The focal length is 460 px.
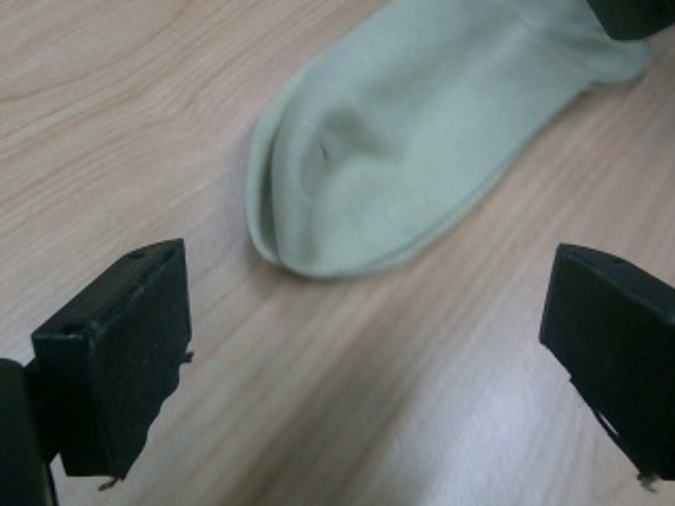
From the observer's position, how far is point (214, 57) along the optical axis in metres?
0.177

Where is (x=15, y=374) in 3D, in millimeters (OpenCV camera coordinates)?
(-45, 17, 62)

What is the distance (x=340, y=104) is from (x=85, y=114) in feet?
0.295

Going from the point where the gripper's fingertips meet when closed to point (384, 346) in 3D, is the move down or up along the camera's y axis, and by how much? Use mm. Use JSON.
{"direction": "down", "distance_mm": 21}

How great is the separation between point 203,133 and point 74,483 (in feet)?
0.373

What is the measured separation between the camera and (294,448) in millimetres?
125

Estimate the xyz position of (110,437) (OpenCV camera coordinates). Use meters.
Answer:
(-0.034, 0.027, 0.066)

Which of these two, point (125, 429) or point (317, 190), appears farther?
point (317, 190)

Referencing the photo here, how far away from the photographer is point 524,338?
0.148 m

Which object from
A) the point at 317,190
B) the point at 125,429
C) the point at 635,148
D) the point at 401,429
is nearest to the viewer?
the point at 125,429

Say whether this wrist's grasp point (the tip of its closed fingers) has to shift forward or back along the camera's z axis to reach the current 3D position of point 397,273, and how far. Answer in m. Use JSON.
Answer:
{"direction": "forward", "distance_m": 0.037}

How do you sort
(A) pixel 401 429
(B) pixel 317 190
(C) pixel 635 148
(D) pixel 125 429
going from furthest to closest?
(C) pixel 635 148
(B) pixel 317 190
(A) pixel 401 429
(D) pixel 125 429

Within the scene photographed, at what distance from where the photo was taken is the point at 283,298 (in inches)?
5.58

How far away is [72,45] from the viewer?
170 mm

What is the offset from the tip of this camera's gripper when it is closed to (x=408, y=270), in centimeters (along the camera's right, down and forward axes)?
(1.7, -0.2, 3.8)

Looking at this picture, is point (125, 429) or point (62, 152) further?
point (62, 152)

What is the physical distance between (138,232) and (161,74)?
0.219 ft

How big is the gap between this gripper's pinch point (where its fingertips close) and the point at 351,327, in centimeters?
3.1

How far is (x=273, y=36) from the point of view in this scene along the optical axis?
186mm

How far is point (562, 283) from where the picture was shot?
0.093 m

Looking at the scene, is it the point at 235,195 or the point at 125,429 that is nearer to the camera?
the point at 125,429

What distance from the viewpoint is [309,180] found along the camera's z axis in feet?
0.481

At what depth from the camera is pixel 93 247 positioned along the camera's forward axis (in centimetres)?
13.9

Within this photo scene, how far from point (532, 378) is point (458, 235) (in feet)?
0.170

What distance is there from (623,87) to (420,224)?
0.124 metres

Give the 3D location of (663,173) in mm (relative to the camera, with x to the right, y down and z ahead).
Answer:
(131, -32, 186)

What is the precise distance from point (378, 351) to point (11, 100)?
0.153 m
